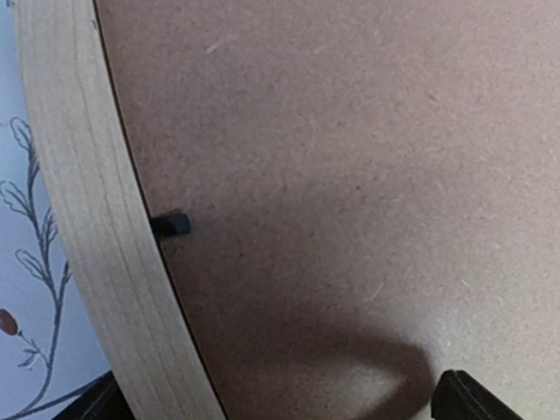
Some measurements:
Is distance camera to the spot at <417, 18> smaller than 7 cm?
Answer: no
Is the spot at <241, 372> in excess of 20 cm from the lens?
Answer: no
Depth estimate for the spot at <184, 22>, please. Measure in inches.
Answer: around 3.5 in
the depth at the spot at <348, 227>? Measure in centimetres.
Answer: around 9.8 cm
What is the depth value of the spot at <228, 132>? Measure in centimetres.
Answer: around 9.3 cm
